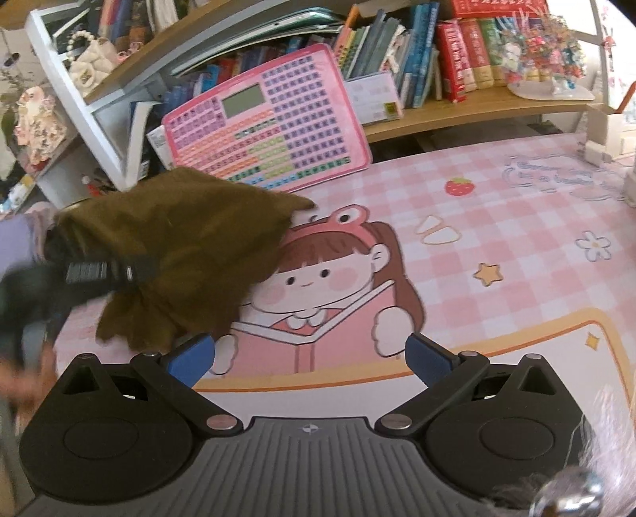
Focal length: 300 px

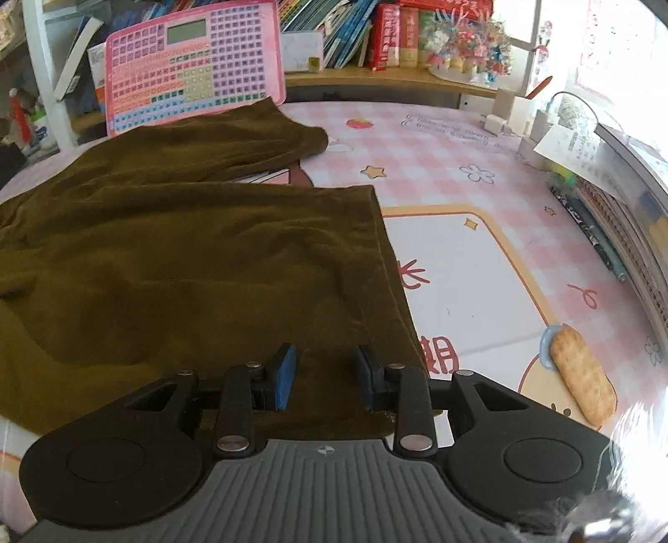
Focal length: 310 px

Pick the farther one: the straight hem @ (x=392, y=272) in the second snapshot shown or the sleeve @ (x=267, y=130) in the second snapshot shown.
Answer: Farther: the sleeve
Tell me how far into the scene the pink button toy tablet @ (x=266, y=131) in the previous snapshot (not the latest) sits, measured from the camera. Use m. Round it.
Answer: 0.42m, roughly.
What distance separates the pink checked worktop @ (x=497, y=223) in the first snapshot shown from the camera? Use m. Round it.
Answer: The pink checked worktop @ (x=497, y=223) in the first snapshot shown sits about 0.25m away.
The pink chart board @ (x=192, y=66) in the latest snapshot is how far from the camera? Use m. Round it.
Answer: Around 0.38m.
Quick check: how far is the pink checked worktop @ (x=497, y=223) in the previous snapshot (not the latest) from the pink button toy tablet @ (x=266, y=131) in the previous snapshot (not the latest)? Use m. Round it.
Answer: Around 0.34m.
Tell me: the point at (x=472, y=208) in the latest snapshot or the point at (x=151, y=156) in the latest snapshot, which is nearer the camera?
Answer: The point at (x=472, y=208) in the latest snapshot is closer to the camera.
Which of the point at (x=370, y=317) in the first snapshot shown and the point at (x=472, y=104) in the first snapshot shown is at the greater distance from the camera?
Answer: The point at (x=472, y=104) in the first snapshot shown, it's more distant.
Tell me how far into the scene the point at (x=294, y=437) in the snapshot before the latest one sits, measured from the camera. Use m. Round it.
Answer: Depth: 0.05m.
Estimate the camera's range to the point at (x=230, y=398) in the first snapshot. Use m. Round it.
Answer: 0.23m, roughly.
